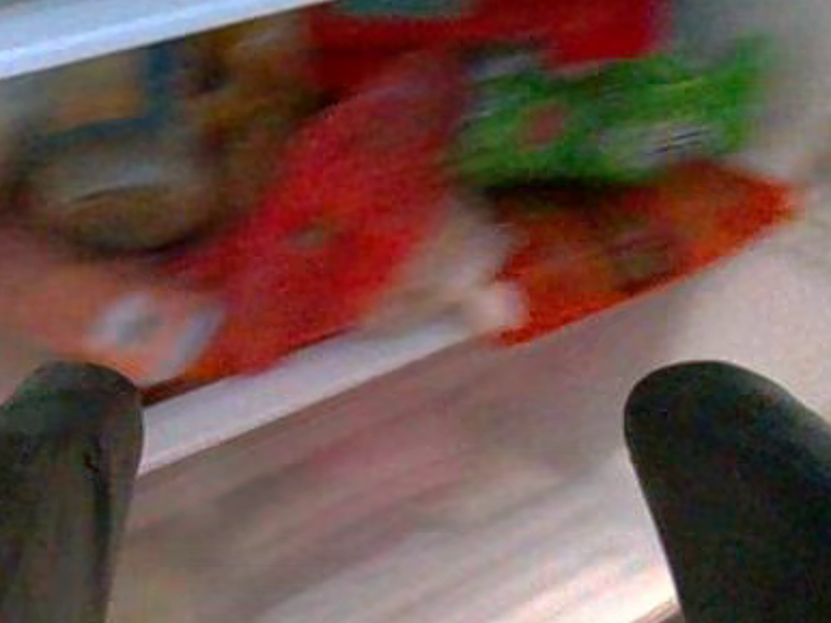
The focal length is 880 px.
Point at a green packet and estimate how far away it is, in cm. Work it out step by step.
Location: (621, 121)
Edges: (608, 67), (616, 179)
Size in pixels = sqrt((616 - 608)^2 + (179 - 67)^2) = 112 px
True size: about 5.1 cm
Distance = focal length * true size / size in pixels = 880 * 5.1 / 112 = 40.1 cm
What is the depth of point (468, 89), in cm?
38.6
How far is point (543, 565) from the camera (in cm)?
66.2
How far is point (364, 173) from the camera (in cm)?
37.7
